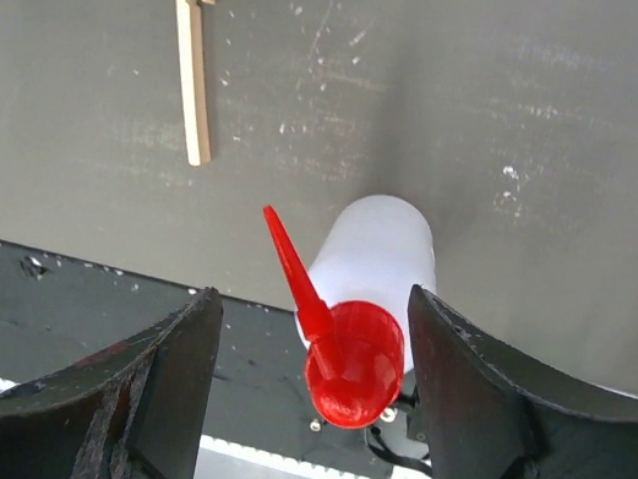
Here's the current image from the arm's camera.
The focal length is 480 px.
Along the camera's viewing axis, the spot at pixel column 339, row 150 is 27.2 cm out.
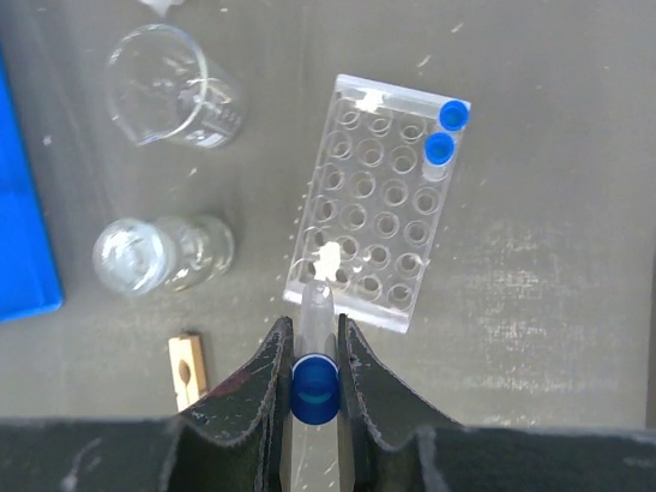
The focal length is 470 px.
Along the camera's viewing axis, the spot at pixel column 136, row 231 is 23.4 cm out.
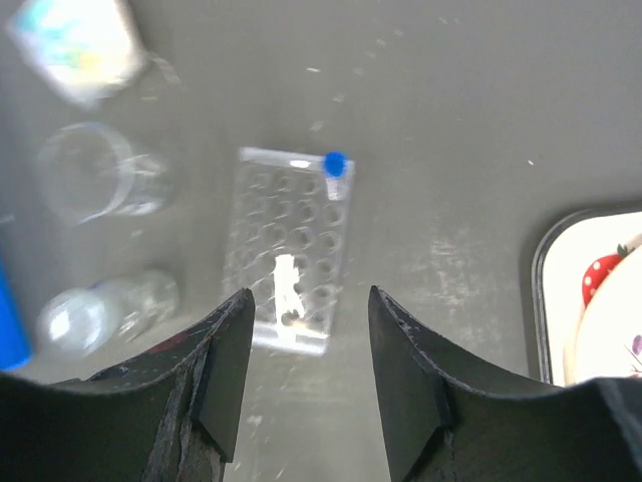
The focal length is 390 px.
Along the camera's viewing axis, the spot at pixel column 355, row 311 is 29.9 cm out.
